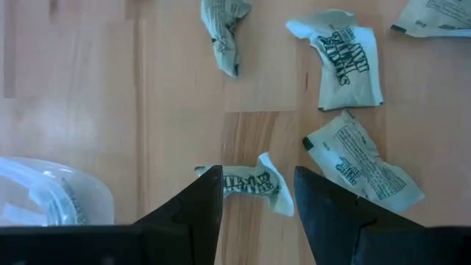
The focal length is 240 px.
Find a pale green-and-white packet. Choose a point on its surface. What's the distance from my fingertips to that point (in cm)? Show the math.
Where the fingertips would meet: at (259, 176), depth ≈ 11.0 cm
Pale green-and-white packet: at (339, 146), depth ≈ 11.9 cm
Forward = object depth - fingertip depth = 11.9 - 11.0 = 0.9 cm
Right of the fingertips ≈ 4.1 cm
Down from the fingertips ≈ -1.3 cm
Distance = √(forward² + right² + down²) = √(0.9² + 4.1² + (-1.3)²) = 4.4 cm
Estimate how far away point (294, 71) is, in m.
0.130
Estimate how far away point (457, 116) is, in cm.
11.2
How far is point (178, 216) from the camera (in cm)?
6.2
